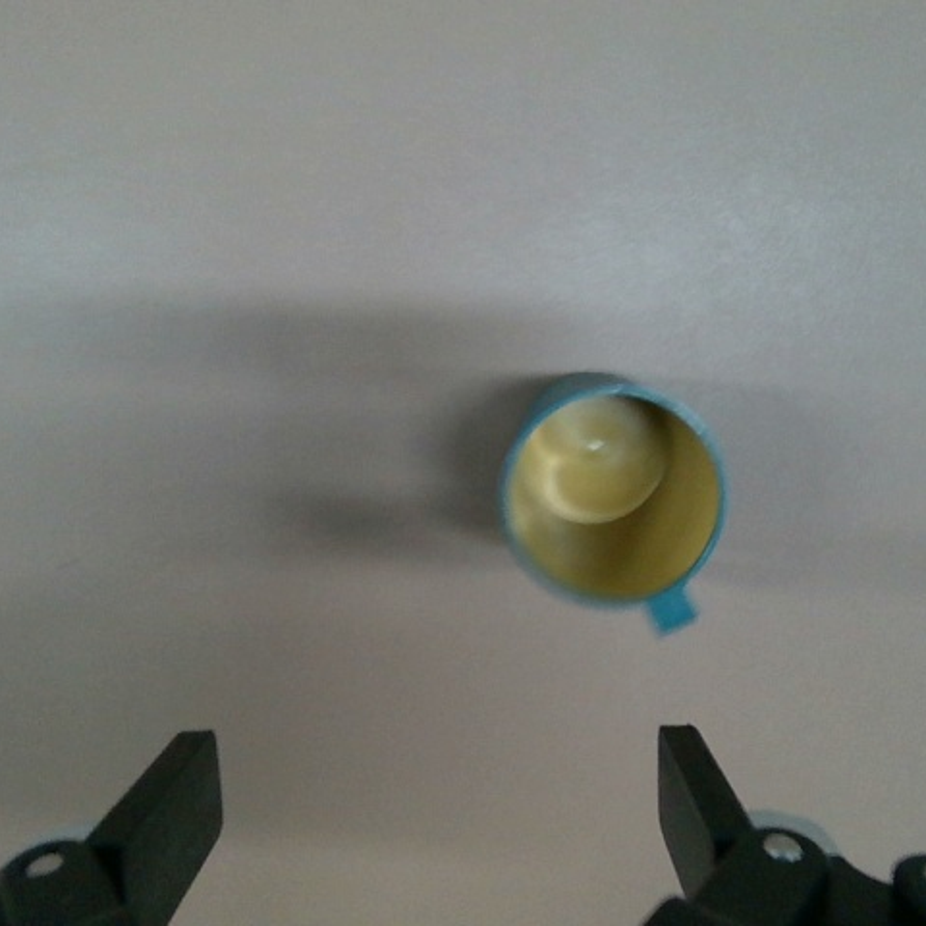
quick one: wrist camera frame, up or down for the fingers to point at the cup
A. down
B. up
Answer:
B.
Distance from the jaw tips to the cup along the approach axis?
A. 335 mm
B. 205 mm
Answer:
B.
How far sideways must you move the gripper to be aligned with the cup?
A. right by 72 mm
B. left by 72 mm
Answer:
A.
